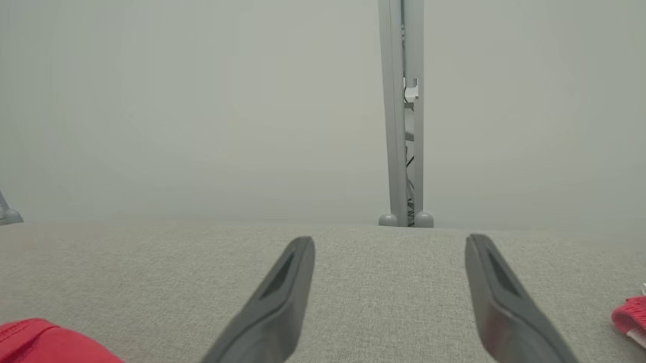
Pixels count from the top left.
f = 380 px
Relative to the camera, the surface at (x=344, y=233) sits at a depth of 45.5 cm.
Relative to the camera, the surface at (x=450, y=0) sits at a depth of 60.4 cm.
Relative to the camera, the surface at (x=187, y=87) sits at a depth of 79.5 cm.
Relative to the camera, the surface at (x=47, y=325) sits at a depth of 27.1 cm.
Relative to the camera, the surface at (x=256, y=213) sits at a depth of 85.1 cm.
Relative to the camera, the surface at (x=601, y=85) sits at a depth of 56.7 cm.
